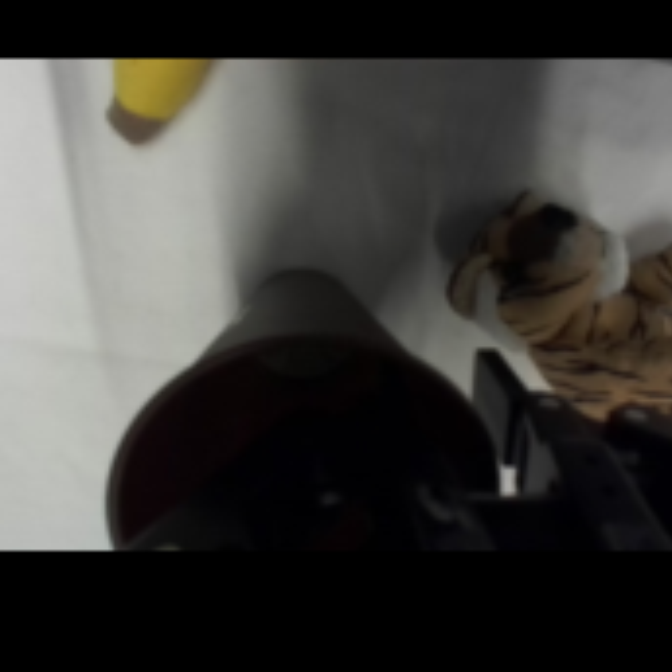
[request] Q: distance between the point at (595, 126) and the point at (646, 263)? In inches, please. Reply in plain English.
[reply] 2.5 in
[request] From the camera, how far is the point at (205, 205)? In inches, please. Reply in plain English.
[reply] Around 8.4 in.
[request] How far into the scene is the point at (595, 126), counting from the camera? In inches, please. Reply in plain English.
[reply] The point at (595, 126) sits about 7.8 in away.
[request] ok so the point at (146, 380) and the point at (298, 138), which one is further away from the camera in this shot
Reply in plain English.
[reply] The point at (146, 380), it's more distant.
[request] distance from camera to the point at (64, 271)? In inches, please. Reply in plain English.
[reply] It's roughly 8.8 in from the lens.
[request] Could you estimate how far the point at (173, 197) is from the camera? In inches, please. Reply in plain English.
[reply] Roughly 8.3 in.
